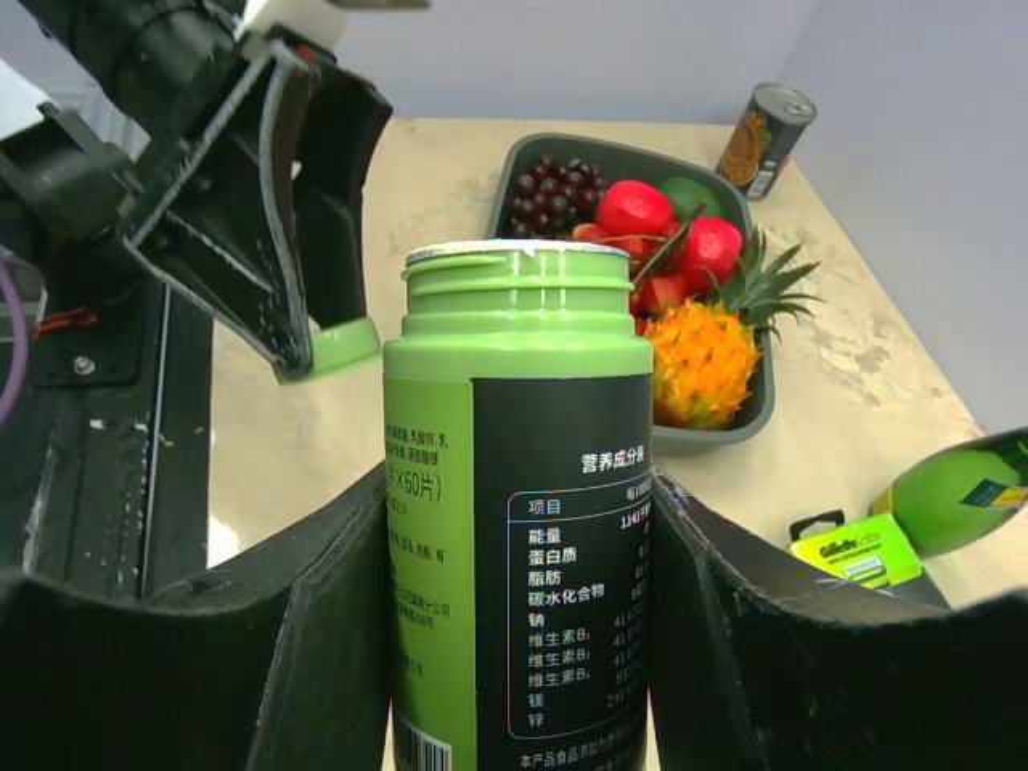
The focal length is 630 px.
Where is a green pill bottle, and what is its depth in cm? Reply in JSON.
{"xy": [519, 368], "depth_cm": 9.2}
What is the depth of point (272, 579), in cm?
7.7
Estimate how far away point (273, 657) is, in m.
0.063
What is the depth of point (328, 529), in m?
0.097
